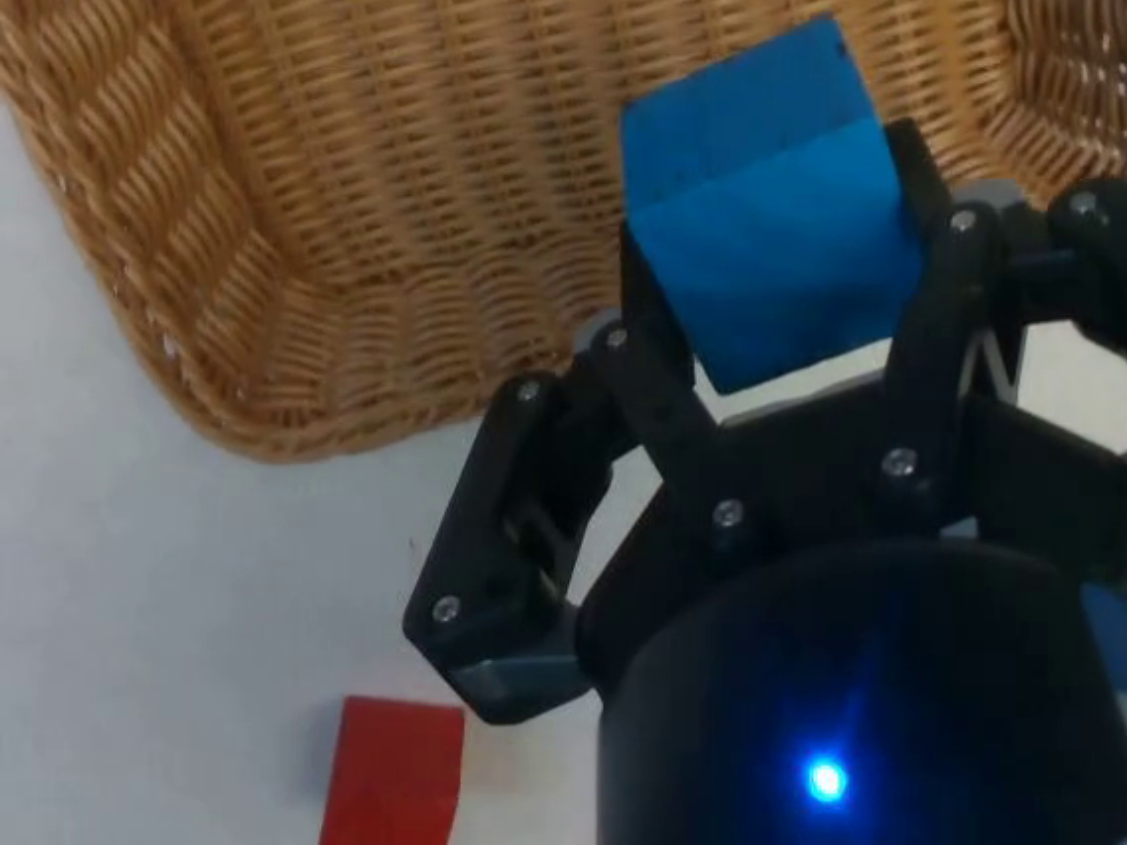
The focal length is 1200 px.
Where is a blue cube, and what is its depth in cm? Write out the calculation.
Location: (774, 254)
Endpoints: (649, 267), (891, 161)
Size in the image = √((891 - 649)² + (267 - 161)²) = 264 px
Physical size ≈ 4.2 cm
Distance from the camera = focal length · physical size / size in the image = 1200 · 4.2 / 264 = 19.1 cm
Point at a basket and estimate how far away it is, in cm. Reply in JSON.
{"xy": [177, 231], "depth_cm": 34.8}
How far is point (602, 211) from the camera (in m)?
0.38
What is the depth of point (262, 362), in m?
0.37
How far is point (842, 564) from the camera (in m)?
0.12
